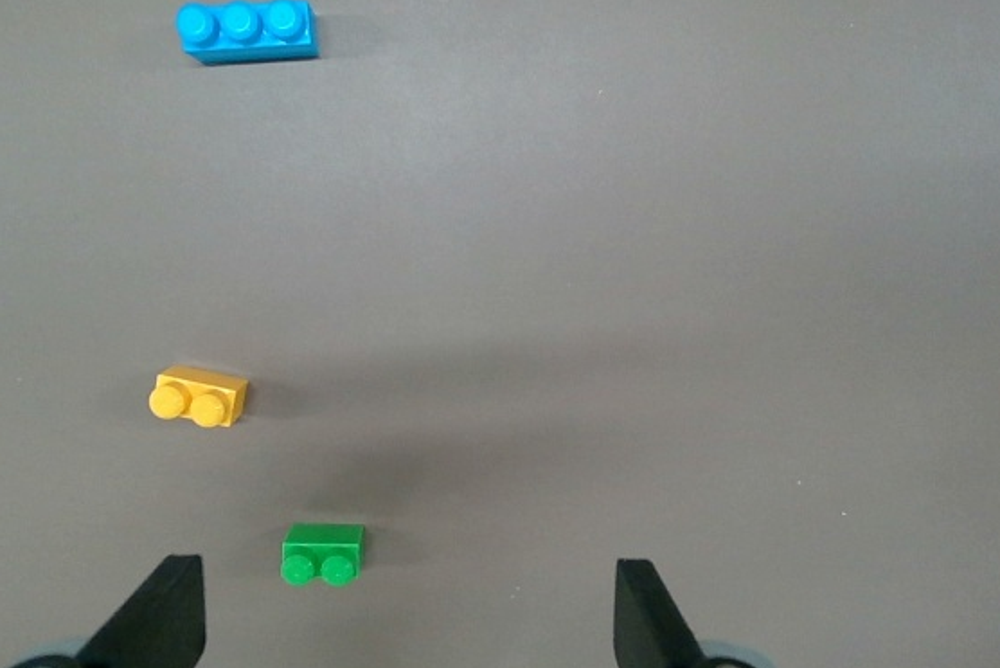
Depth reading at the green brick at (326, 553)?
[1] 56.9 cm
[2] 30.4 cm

[1] 56.9 cm

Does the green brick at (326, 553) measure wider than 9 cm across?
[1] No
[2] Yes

[1] No

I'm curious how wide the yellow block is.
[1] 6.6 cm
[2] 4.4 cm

[1] 6.6 cm

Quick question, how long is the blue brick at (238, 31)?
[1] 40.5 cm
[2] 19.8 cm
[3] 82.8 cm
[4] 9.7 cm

[4] 9.7 cm

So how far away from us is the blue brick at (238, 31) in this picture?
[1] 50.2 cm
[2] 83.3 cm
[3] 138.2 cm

[1] 50.2 cm

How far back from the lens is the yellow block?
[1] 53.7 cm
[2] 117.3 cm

[1] 53.7 cm

